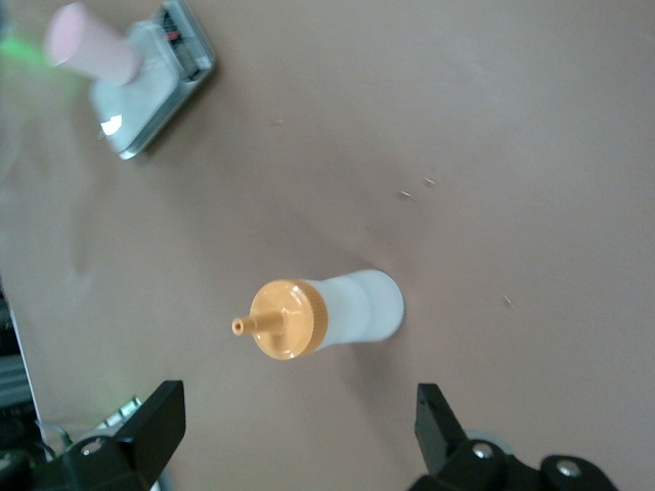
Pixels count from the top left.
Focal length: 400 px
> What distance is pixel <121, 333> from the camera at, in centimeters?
59.7 cm
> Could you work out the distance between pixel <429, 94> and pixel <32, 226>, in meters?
0.766 m
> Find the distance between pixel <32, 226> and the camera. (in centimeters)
74.9 cm
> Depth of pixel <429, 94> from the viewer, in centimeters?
38.8 cm
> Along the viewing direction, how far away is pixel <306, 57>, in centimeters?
46.2 cm
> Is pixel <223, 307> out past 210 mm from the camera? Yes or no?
yes
